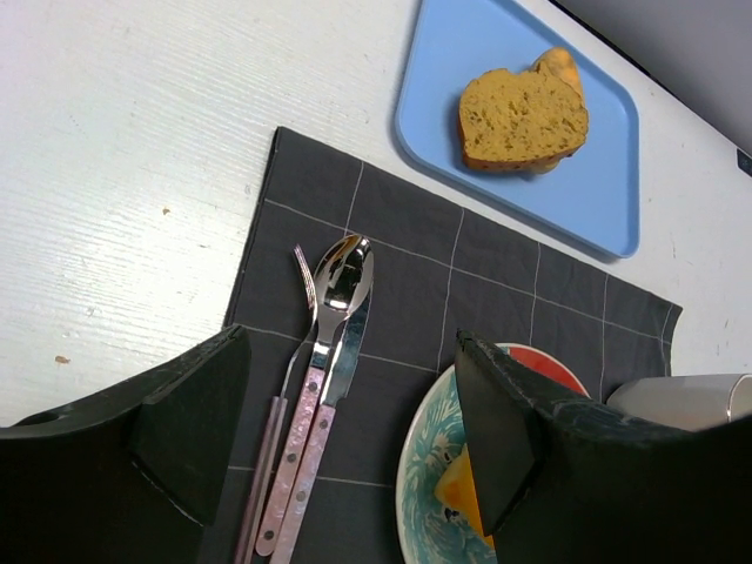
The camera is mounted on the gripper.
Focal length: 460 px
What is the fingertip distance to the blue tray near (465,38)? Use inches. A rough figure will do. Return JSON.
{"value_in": 16}
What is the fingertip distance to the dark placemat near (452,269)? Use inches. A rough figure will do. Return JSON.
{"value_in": 10}
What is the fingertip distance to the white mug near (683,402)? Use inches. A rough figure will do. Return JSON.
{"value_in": 14}
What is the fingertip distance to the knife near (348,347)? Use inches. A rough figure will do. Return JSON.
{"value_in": 7}
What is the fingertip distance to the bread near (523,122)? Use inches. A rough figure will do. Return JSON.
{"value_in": 13}
